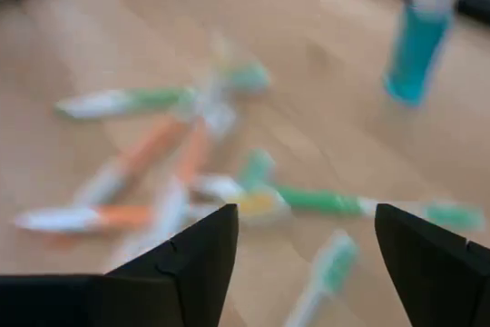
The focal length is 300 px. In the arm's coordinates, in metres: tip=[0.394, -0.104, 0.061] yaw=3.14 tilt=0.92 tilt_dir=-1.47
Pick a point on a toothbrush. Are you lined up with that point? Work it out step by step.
Toothbrush: at (336, 258)
Going straight down, the gripper lands at: (313, 260)
Offset right in the image ≈ 0.012 m
Offset up in the image ≈ -0.002 m
Image right, in the arm's axes = (cos(yaw), sin(yaw)) = (cos(3.14), sin(3.14)) = (-1.000, 0.002)
Image up, in the arm's axes = (-sin(yaw), cos(yaw)) = (-0.002, -1.000)
Move = offset right * image right + offset up * image up = 0.012 * (-1.000, 0.002) + (-0.002) * (-0.002, -1.000) = (-0.012, 0.002) m
New position = tip + move = (0.394, -0.104) + (-0.012, 0.002) = (0.382, -0.102) m
Distance to move = sqrt((-0.012)^2 + 0.002^2) = 0.012 m
Lined up (within 0.02 m)? 0.012 < 0.02, so yes
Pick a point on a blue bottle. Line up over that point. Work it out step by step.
Blue bottle: at (426, 14)
Going straight down, the gripper lands at: (313, 260)
Offset right in the image ≈ 0.076 m
Offset up in the image ≈ 0.121 m
Image right, in the arm's axes = (cos(yaw), sin(yaw)) = (cos(3.14), sin(3.14)) = (-1.000, 0.002)
Image up, in the arm's axes = (-sin(yaw), cos(yaw)) = (-0.002, -1.000)
Move = offset right * image right + offset up * image up = 0.076 * (-1.000, 0.002) + 0.121 * (-0.002, -1.000) = (-0.076, -0.121) m
New position = tip + move = (0.394, -0.104) + (-0.076, -0.121) = (0.318, -0.225) m
Distance to move = sqrt((-0.076)^2 + (-0.121)^2) = 0.143 m
Lined up before the move (within 0.02 m)? 0.143 >= 0.02, so no
